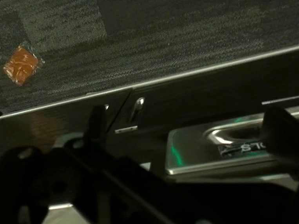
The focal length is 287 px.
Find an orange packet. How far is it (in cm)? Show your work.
Location: (21, 66)
Edge pixels: (10, 58), (32, 74)
Span in pixels = √((32 − 10)² + (74 − 58)²) = 27 px
Real span ≈ 10.4 cm
Distance = focal length × real span ÷ span in pixels = 287 × 10.4 ÷ 27 = 110.5 cm
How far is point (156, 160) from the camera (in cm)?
43.2
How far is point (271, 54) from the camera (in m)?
0.841
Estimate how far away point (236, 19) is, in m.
0.950
